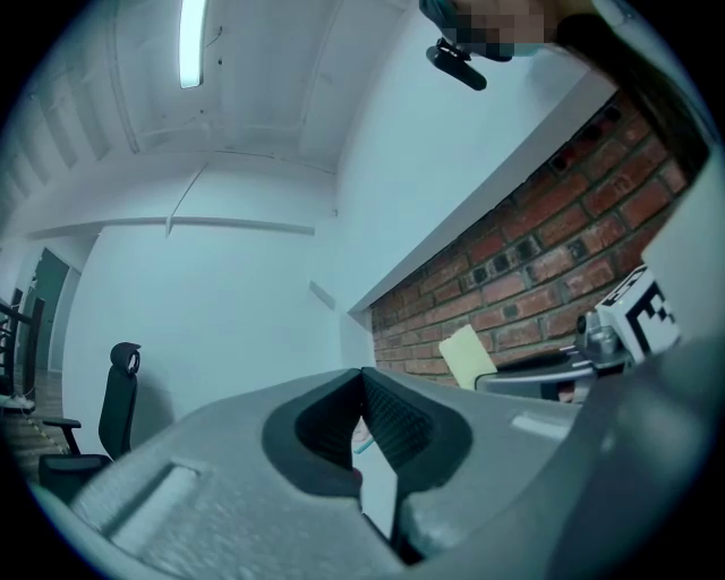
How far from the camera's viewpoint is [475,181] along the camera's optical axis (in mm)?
283

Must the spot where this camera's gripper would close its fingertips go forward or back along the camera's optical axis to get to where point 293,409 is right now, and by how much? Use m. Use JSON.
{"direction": "back", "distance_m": 0.050}

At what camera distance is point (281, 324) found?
3.244ft

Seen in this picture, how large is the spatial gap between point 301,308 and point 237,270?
1.729ft

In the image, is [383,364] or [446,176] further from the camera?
[383,364]

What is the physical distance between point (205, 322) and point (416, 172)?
1.30m

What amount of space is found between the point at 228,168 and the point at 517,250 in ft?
7.44

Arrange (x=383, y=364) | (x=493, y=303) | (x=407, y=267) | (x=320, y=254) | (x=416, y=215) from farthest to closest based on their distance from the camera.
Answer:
1. (x=320, y=254)
2. (x=383, y=364)
3. (x=407, y=267)
4. (x=416, y=215)
5. (x=493, y=303)

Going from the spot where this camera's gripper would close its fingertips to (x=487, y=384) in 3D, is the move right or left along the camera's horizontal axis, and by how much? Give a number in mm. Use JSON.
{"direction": "right", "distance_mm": 105}

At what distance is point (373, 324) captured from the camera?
1.05 metres

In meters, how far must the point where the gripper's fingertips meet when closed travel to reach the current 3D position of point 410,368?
0.65

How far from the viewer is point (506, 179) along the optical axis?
0.26 meters

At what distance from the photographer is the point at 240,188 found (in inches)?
48.03

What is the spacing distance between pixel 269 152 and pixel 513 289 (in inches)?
96.46

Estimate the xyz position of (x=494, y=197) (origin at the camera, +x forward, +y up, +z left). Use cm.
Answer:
(30.4, 20.4, -30.0)

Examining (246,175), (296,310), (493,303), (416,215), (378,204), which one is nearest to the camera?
(493,303)

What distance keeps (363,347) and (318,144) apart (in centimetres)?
216.8

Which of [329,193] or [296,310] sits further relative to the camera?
[329,193]

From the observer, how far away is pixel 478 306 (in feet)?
1.37

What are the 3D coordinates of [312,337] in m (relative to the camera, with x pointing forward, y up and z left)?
(1.026, -0.310, 0.312)

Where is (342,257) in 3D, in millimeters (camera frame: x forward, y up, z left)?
(1197, 213, 137)

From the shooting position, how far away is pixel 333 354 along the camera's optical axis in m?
1.02

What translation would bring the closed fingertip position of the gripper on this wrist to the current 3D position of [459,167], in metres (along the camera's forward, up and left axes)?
(0.208, 0.334, -0.218)

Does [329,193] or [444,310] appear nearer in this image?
[444,310]

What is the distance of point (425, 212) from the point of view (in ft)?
1.42

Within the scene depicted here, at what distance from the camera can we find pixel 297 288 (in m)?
1.13

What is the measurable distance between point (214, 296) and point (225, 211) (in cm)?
71.0
